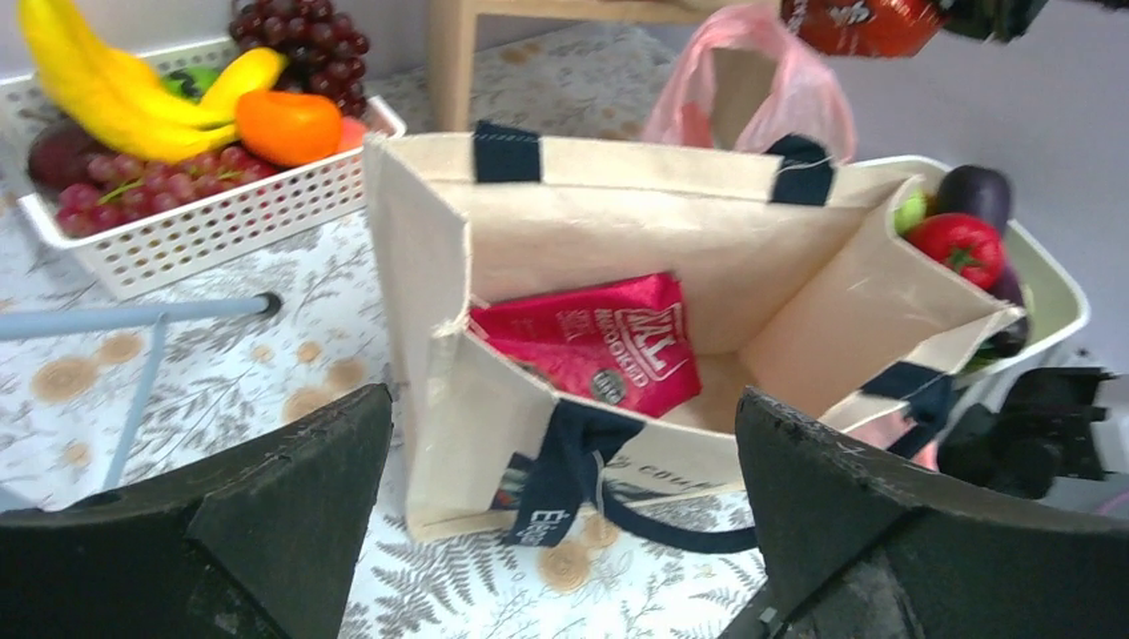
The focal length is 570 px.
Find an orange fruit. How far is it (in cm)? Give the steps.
Position in the image: (288, 123)
Opposite edges: (289, 92), (289, 165)
Apparent size = 165 - 92 = 73 px
Physical size ≈ 6.4 cm
Depth = focal length * physical size / apparent size = 570 * 6.4 / 73 = 50.0 cm
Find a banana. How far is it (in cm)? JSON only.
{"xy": [143, 136], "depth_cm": 44.5}
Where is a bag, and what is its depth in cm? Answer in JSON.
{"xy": [515, 213], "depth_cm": 34.0}
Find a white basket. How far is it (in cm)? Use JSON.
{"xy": [147, 253], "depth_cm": 45.9}
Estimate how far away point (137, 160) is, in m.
0.44
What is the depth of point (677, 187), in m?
0.35
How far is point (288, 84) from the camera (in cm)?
54.3
